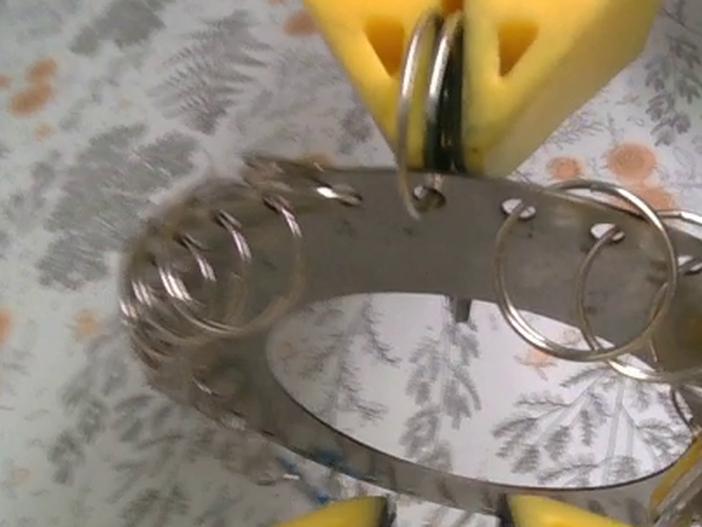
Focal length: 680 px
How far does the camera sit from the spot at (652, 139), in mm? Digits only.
388
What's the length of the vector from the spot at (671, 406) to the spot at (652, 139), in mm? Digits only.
175
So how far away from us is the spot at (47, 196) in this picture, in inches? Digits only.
19.9
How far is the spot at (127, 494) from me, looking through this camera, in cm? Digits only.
33.9
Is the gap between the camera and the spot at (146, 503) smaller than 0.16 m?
no
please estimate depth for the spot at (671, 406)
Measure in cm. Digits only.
28.8
